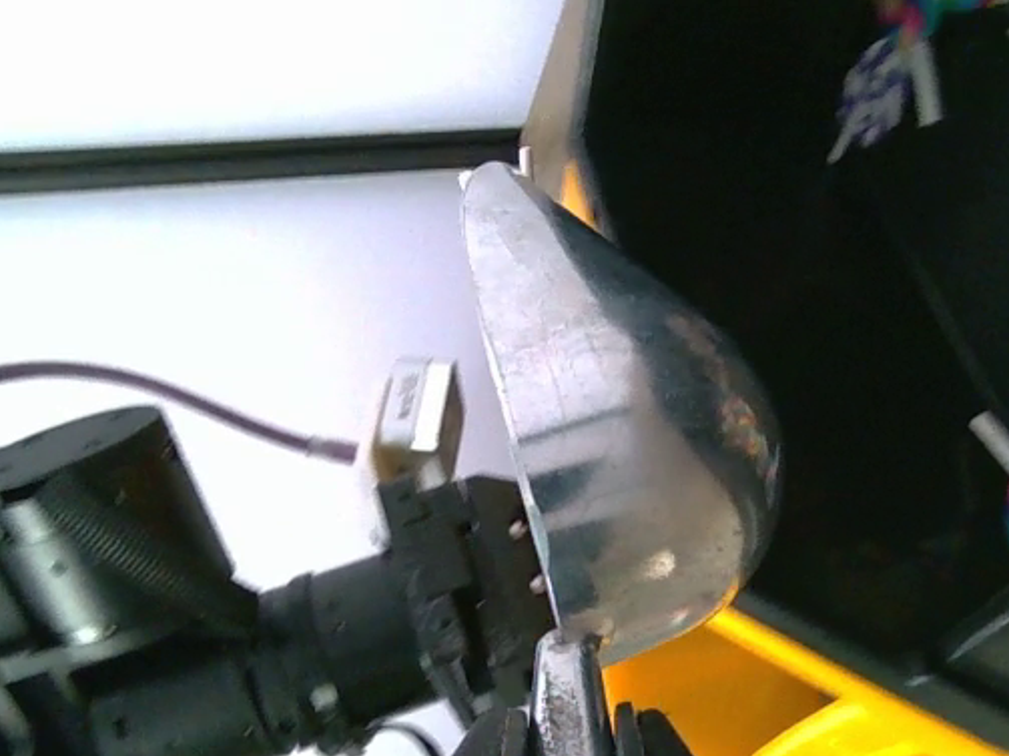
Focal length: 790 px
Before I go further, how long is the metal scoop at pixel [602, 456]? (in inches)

My estimate is 2.4in.

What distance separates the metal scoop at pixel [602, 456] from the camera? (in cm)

I'd estimate 10.0cm.

